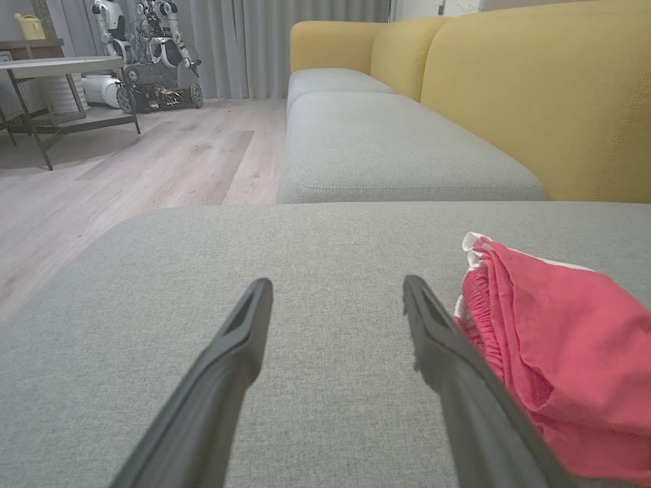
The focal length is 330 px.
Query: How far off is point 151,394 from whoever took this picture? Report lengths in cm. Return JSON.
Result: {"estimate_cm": 21.9}
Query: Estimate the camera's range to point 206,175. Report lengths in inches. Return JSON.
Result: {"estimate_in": 63.5}
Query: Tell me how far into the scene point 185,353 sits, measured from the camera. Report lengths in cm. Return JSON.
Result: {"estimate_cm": 24.6}
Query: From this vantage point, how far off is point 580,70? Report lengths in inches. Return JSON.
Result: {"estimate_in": 25.2}
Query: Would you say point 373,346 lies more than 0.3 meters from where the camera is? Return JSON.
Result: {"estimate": false}
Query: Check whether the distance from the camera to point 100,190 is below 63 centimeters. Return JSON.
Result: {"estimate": false}
